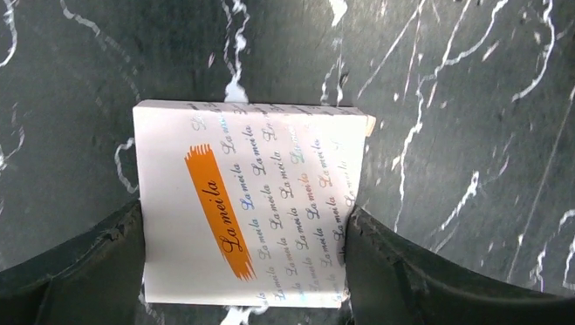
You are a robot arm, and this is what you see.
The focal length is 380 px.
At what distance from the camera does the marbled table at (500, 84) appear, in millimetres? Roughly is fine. 145 mm
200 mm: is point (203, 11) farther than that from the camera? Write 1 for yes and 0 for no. 0
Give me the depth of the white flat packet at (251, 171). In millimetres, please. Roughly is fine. 126 mm
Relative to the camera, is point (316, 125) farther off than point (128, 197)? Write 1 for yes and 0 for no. 0
